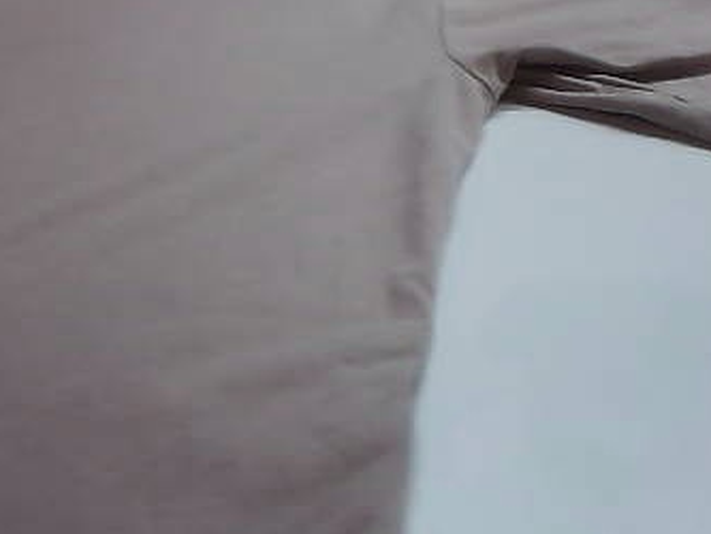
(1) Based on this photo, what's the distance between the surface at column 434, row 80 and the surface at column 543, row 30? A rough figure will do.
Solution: 9cm or so.
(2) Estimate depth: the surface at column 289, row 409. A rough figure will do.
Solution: It's about 30cm away.
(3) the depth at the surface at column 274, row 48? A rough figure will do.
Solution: Maybe 50cm.
